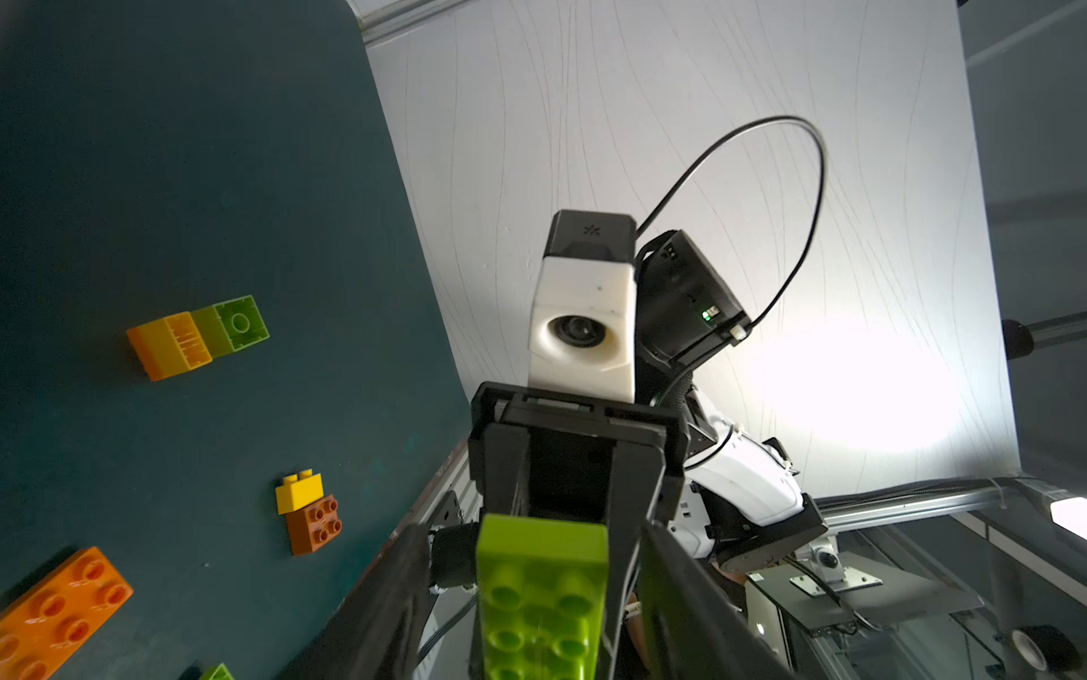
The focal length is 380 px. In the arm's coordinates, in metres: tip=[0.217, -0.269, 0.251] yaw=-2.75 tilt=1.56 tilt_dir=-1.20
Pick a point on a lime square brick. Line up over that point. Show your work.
Lime square brick: pixel (541, 560)
Going straight down, the gripper lands: left of the image
Offset right in the image ≈ -0.013 m (measured parallel to the ground, though from here the point appears right of the landing spot)
Offset up in the image ≈ -0.013 m
Image right, in the arm's axes = (cos(yaw), sin(yaw)) = (cos(-2.75), sin(-2.75)) = (-0.924, -0.382)
Image up, in the arm's axes = (-sin(yaw), cos(yaw)) = (0.382, -0.924)
Move = offset right × image right + offset up × image up = -0.013 × (-0.924, -0.382) + (-0.013) × (0.382, -0.924) = (0.007, 0.017) m
New position = tip + move = (0.217, -0.269) + (0.007, 0.017) = (0.224, -0.252) m
Length of the move = √(0.007² + 0.017²) = 0.018 m
Lined up already (within 0.02 m)? 0.018 < 0.02, so yes
